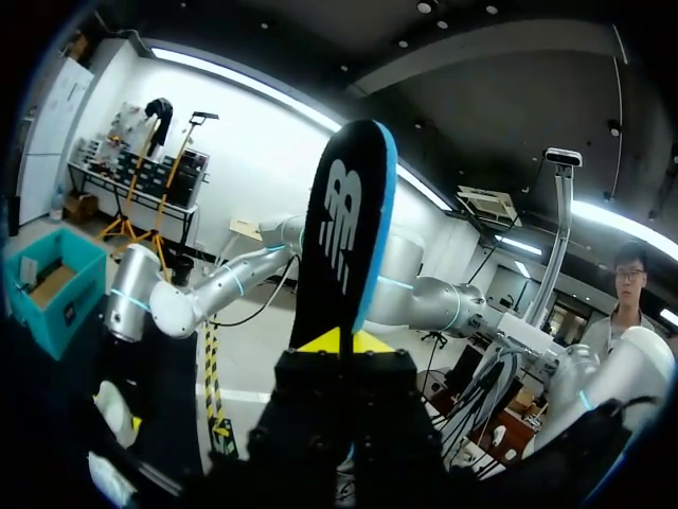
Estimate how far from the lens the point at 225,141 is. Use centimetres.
246 cm.
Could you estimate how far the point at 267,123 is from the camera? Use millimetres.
2650 mm.
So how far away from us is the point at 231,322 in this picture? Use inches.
75 in.
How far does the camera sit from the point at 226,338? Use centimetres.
165 cm.
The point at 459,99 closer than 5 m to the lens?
Yes.
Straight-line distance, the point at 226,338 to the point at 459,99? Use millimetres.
3901 mm.
